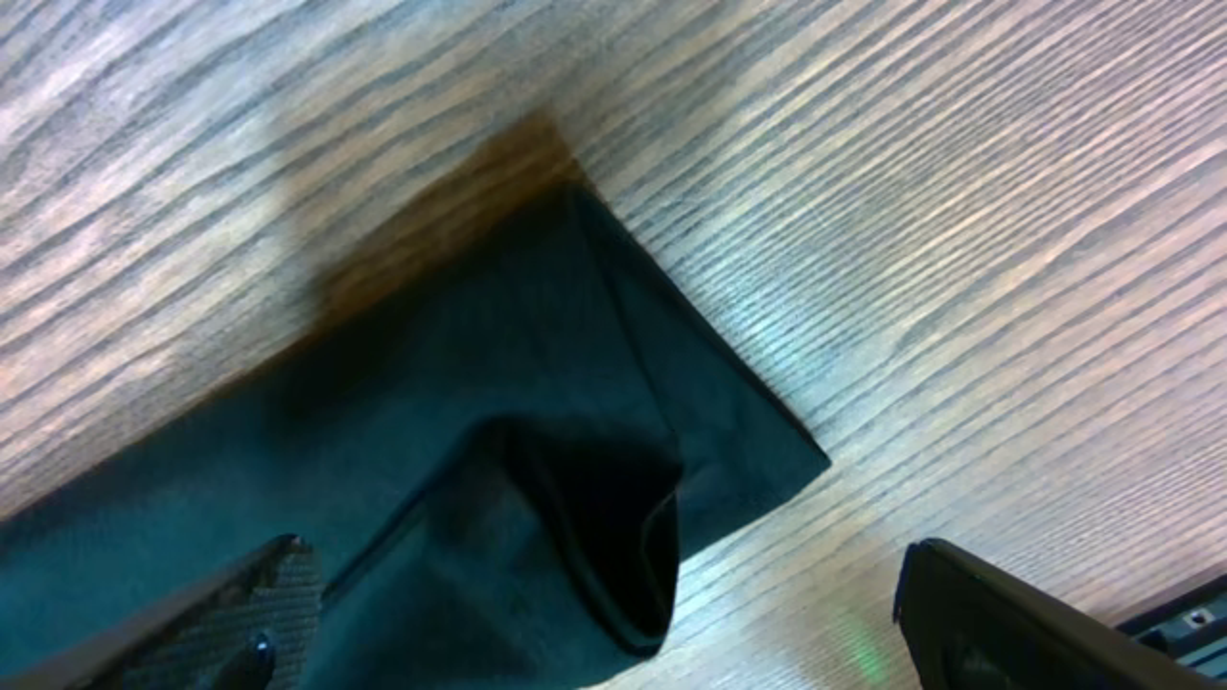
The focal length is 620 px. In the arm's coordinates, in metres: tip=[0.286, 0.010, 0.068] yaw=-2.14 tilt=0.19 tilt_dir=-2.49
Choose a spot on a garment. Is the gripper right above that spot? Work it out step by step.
Garment: pixel (522, 437)
Going straight down, the gripper lands at: (560, 353)
Gap right in the image ≈ -0.011 m
Gap up in the image ≈ -0.026 m
Image right, in the arm's axes = (cos(yaw), sin(yaw)) = (cos(-2.14), sin(-2.14)) = (-0.539, -0.842)
Image up, in the arm's axes = (-sin(yaw), cos(yaw)) = (0.842, -0.539)
Move = gap right × image right + gap up × image up = -0.011 × (-0.539, -0.842) + (-0.026) × (0.842, -0.539) = (-0.016, 0.023) m
Goal = tip + move = (0.286, 0.010) + (-0.016, 0.023) = (0.270, 0.033) m
Length of the move = √((-0.016)² + 0.023²) = 0.028 m
Lined up (within 0.02 m)? 0.028 ≥ 0.02, so no
